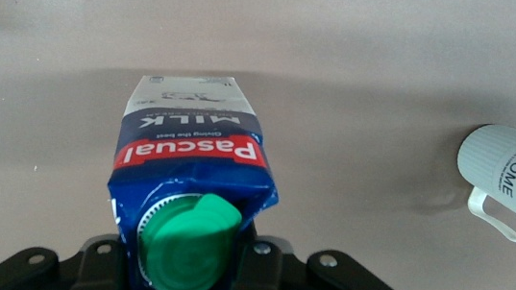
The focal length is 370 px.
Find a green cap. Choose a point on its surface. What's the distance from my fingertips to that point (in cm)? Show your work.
Where the fingertips would meet: at (192, 234), depth ≈ 16.4 cm
Green cap: at (186, 238), depth ≈ 11.7 cm
Ahead = object depth − fingertip depth = 11.7 − 16.4 = -4.7 cm
Right of the fingertips ≈ 0.1 cm
Down from the fingertips ≈ -1.7 cm
Distance = √(ahead² + right² + down²) = √((-4.7)² + 0.1² + (-1.7)²) = 5.0 cm
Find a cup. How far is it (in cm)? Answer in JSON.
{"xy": [489, 152], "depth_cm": 38.8}
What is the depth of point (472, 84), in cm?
41.4
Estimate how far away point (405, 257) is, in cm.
45.6
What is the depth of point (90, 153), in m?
0.400
